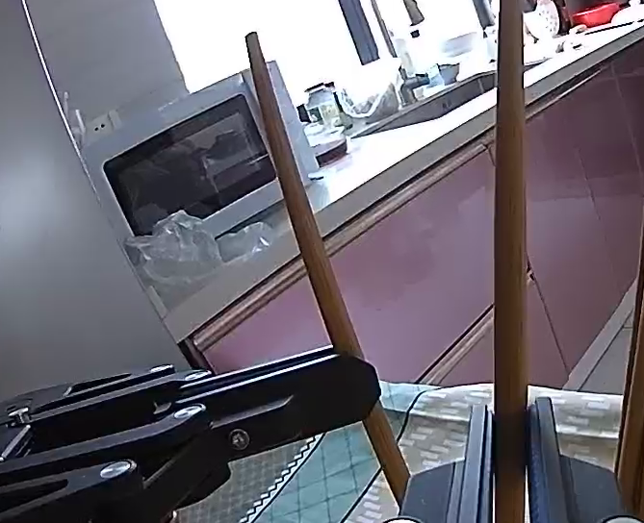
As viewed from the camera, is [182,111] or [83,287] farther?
[182,111]

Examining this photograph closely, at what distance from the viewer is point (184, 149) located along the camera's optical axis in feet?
3.145

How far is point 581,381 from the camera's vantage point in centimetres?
138.6

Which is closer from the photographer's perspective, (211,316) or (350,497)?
(350,497)

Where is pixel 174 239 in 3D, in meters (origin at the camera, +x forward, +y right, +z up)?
(0.779, -0.200, 0.029)

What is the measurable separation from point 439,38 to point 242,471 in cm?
162.2

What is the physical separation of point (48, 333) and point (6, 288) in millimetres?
67

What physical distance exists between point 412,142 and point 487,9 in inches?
56.65

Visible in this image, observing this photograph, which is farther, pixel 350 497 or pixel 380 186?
pixel 380 186

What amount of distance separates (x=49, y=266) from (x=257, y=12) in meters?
1.231

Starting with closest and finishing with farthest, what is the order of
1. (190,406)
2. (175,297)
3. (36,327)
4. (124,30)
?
(190,406) → (36,327) → (175,297) → (124,30)

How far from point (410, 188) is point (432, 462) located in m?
0.674

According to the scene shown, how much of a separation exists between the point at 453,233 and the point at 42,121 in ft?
2.493

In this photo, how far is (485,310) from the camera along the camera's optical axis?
113.8 cm

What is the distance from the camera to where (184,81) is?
4.457 feet

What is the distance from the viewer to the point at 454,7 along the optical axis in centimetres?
213.0

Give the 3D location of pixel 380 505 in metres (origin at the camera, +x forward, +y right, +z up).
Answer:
(0.401, 0.035, -0.175)

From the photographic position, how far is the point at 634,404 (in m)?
0.190

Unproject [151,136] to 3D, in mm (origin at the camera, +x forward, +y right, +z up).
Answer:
(933, -288, 198)

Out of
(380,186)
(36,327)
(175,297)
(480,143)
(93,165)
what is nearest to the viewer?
(36,327)

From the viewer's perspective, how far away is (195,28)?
4.847 feet

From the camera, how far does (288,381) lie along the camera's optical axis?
14.5cm

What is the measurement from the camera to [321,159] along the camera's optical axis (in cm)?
129.3
